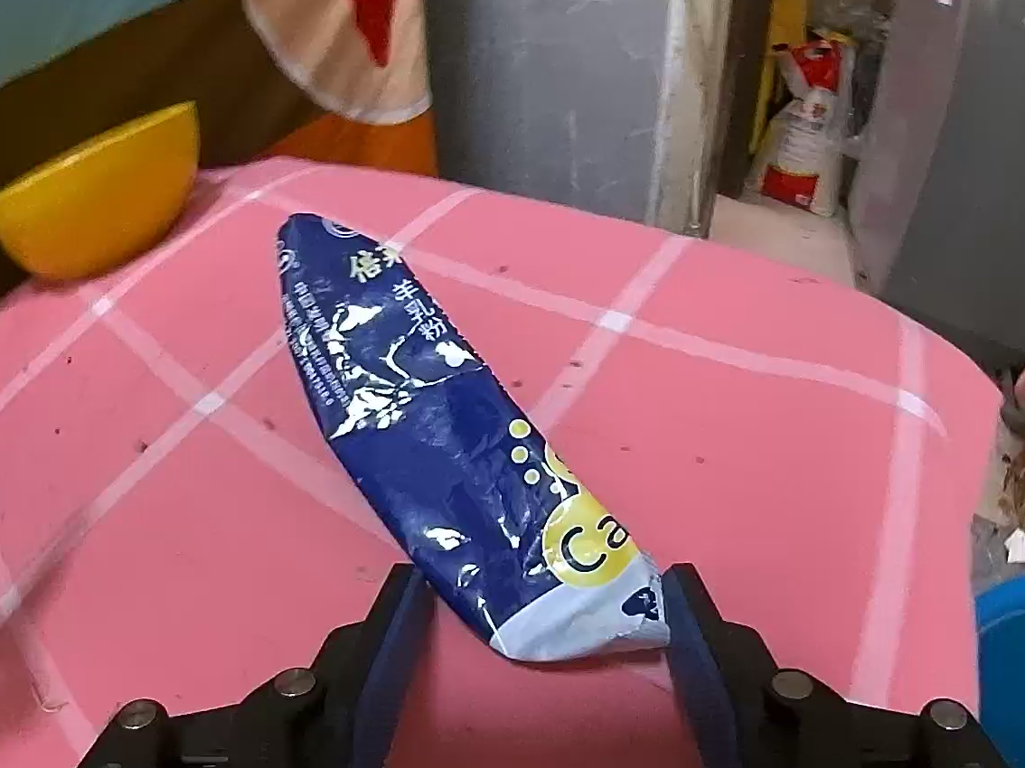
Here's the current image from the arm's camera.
A puck slides from the yellow bowl near <101, 202> horizontally toward the right border of the image. Will it go over the image's central vertical line?
Answer:
yes
If this image were projected onto a see-through screen, is the yellow bowl near <101, 202> on the left or right for viewers behind the screen?
Answer:
right
